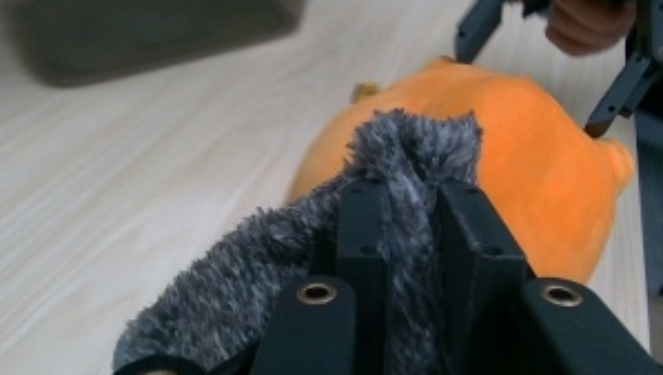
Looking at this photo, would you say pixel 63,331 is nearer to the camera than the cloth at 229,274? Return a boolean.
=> False
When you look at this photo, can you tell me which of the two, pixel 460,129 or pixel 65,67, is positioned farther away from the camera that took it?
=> pixel 65,67
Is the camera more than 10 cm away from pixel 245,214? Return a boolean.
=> True
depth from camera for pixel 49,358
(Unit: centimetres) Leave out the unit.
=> 20.1
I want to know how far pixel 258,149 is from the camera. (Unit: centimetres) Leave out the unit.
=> 29.3
